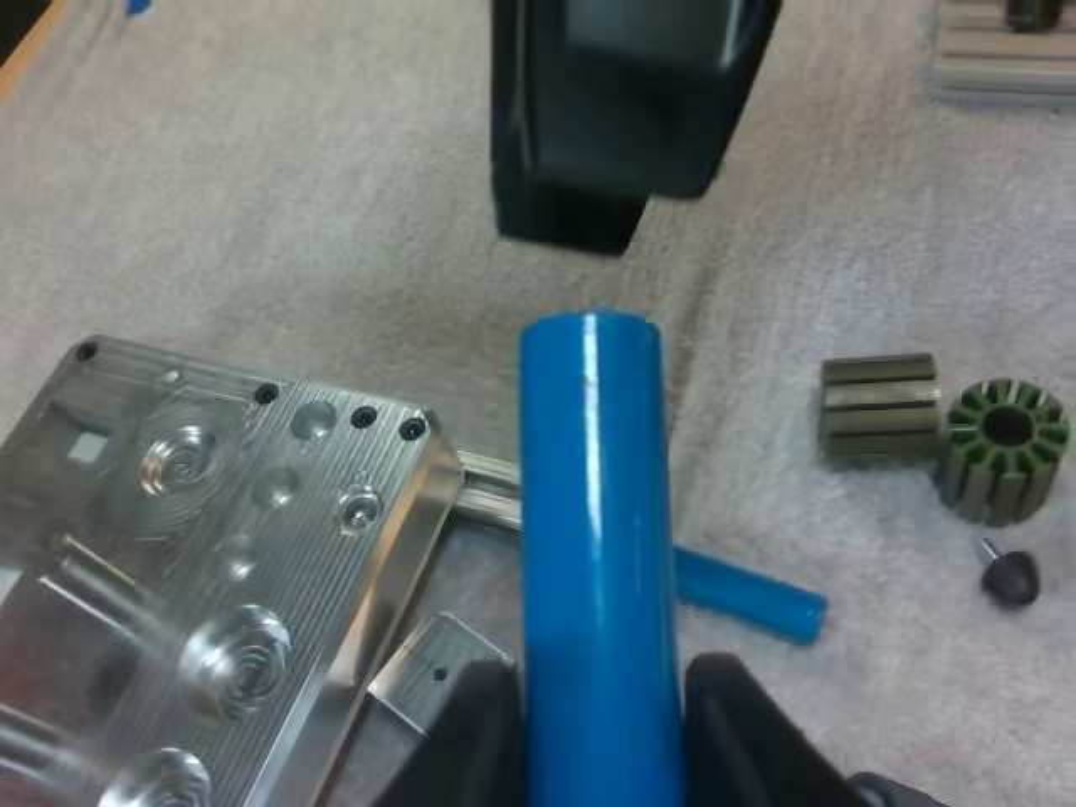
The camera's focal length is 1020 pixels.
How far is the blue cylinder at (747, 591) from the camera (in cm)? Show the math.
Real size ≈ 1.7 cm
Edges: (739, 615), (754, 572)
Size in pixels = √((754 − 739)² + (615 − 572)²) = 46 px
Distance = focal length × real size / size in pixels = 1020 × 1.7 / 46 = 37.7 cm
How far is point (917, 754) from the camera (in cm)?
34.8
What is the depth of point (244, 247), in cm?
54.6
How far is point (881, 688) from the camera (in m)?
0.36
